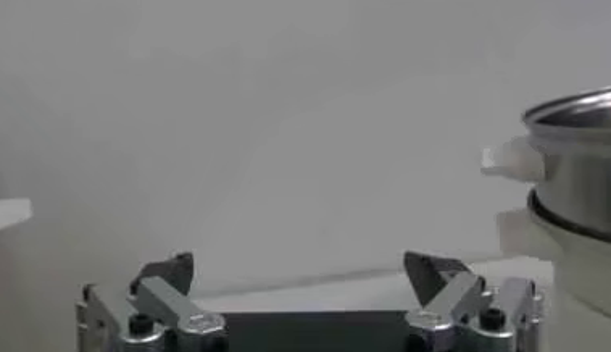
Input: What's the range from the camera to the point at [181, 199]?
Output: Roughly 29.3in from the viewpoint.
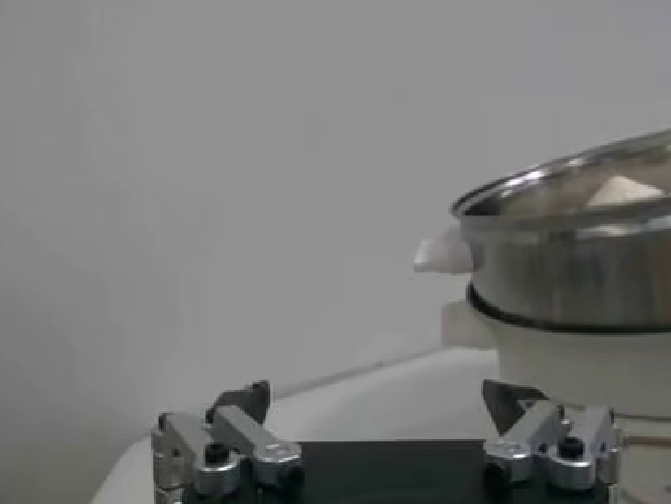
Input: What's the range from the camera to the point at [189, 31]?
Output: Roughly 25.3in from the viewpoint.
